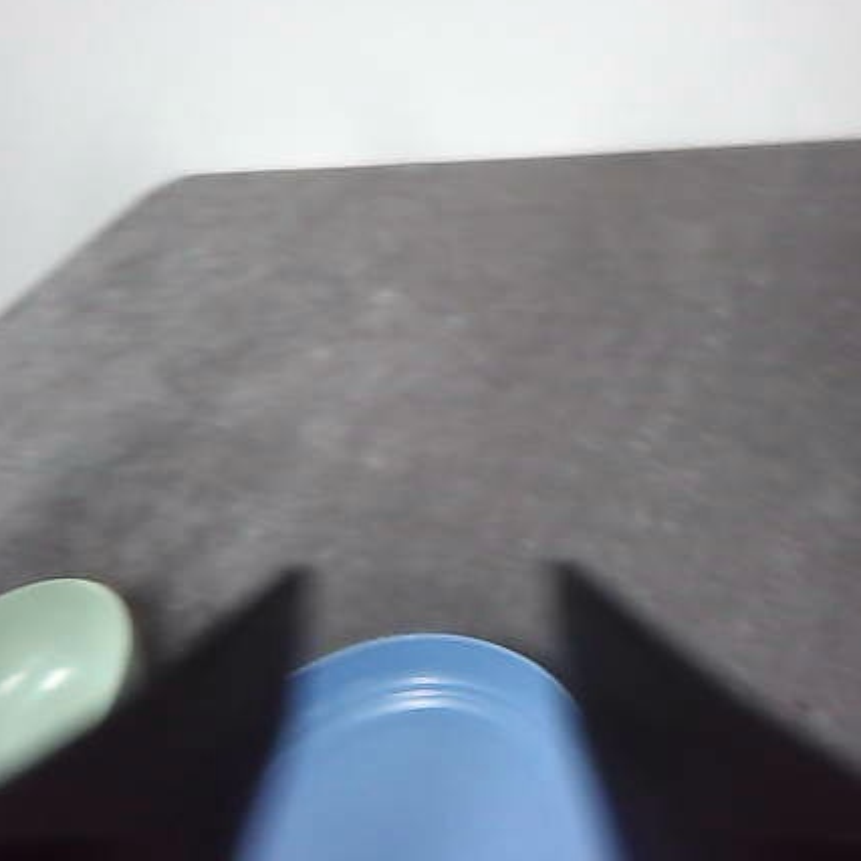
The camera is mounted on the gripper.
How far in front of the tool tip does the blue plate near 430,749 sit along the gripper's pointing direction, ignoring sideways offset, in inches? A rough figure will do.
8
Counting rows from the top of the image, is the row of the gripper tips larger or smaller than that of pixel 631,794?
smaller
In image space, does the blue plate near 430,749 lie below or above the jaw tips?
below
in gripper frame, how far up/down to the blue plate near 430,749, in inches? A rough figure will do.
9 down
